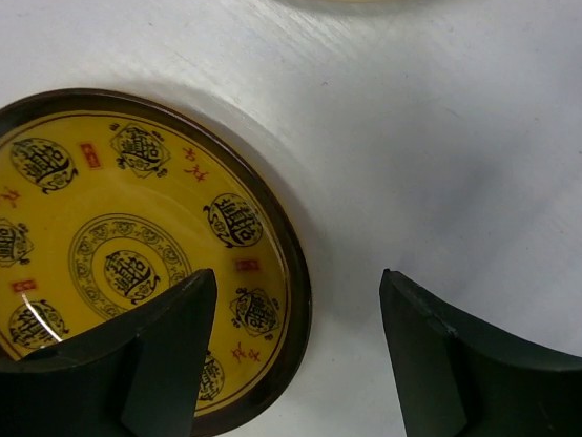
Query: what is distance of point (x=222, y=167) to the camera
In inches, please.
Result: Close to 5.7 in.
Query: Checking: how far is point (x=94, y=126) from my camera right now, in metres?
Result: Approximately 0.145 m.
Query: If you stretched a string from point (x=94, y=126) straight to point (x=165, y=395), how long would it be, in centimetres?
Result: Best guess: 9.7 cm.
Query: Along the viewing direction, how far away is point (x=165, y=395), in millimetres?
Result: 95 mm.
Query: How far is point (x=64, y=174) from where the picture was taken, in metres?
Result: It's 0.156 m away.
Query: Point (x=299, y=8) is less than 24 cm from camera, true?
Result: Yes.
